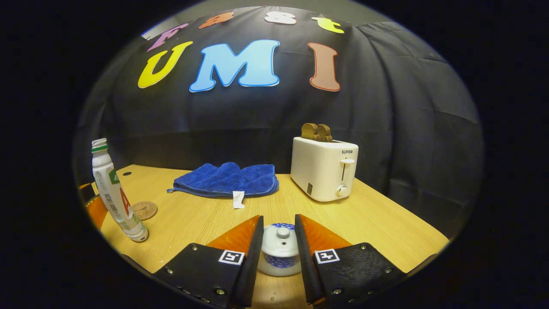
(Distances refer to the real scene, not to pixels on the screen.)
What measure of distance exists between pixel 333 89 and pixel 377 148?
0.342 m

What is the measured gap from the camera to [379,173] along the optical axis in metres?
0.461

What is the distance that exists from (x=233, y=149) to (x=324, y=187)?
1.158 ft

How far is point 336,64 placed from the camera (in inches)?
17.42

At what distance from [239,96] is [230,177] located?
0.328 metres

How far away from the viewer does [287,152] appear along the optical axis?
0.522 meters

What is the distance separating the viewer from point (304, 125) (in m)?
0.406

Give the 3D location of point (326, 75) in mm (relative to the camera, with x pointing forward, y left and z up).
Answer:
(456, -213, 401)

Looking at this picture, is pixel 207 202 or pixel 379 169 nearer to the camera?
pixel 207 202

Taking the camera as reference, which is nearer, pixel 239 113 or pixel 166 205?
pixel 166 205

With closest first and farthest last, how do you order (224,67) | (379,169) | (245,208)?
(245,208) → (224,67) → (379,169)

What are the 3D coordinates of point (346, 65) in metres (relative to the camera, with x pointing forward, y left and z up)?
(0.443, -0.338, 0.512)

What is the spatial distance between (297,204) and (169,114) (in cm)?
61.1

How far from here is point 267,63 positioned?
1.372 ft

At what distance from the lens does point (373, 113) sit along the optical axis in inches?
18.10

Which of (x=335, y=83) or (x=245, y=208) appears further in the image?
(x=335, y=83)

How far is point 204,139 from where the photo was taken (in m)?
0.468

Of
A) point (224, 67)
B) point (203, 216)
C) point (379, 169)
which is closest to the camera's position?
point (203, 216)

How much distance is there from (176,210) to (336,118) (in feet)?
2.116

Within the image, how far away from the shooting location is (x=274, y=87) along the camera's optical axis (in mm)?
449

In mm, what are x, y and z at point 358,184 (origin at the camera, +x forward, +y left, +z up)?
(422, -296, -107)

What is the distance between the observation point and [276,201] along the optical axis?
1.075ft

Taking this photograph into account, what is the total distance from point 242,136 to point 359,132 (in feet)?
1.631
